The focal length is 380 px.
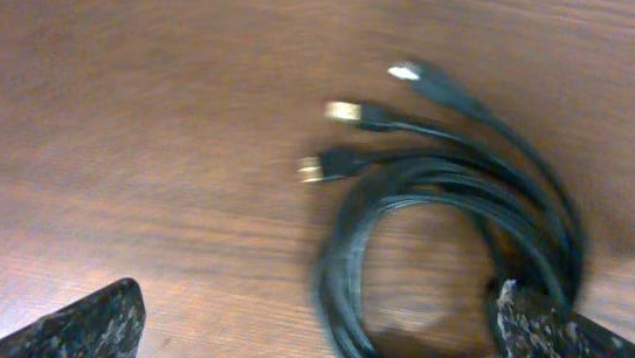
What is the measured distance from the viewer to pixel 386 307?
0.194 m

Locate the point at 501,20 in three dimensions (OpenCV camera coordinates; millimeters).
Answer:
(106, -92, 212)

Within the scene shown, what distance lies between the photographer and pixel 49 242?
196 millimetres

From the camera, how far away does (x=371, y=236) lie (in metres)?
0.198

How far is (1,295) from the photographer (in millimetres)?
193

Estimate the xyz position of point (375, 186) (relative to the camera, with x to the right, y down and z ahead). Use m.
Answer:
(0.030, 0.004, 0.196)

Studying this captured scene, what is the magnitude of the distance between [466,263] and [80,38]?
240 millimetres

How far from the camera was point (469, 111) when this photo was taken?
0.206 meters

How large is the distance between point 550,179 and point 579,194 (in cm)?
1.9

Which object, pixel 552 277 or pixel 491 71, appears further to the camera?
pixel 491 71

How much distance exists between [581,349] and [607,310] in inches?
6.57

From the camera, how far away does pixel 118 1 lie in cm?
21.1

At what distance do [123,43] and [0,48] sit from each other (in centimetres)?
6.4

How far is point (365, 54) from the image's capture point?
209 mm

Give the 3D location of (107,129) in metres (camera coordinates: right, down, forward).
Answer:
(-0.111, -0.026, 0.203)

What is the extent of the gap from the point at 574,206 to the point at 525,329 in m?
0.146

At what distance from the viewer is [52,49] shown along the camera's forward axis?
207 millimetres

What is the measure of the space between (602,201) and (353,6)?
176mm

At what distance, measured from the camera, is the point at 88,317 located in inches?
2.94
